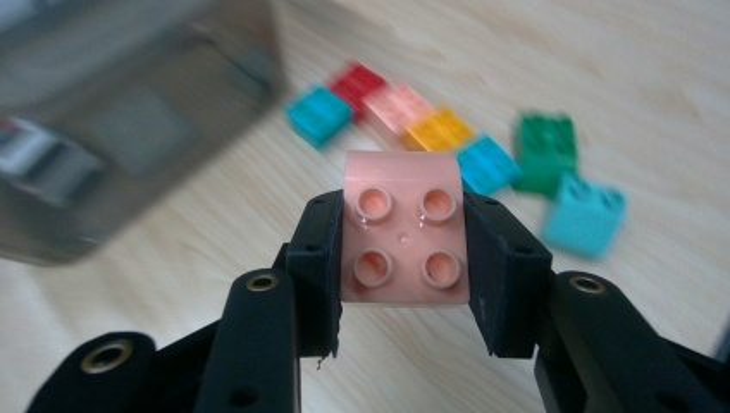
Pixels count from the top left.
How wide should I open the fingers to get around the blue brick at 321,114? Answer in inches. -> 1.4 inches
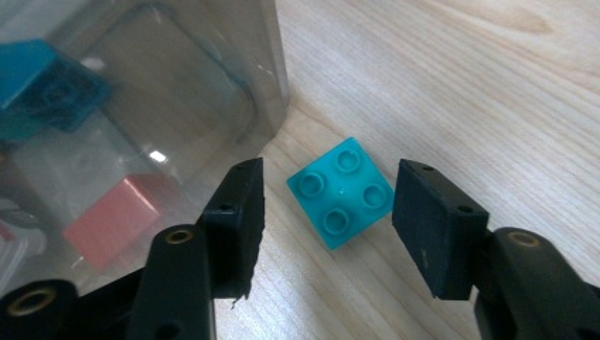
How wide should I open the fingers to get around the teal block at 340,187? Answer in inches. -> 1.2 inches
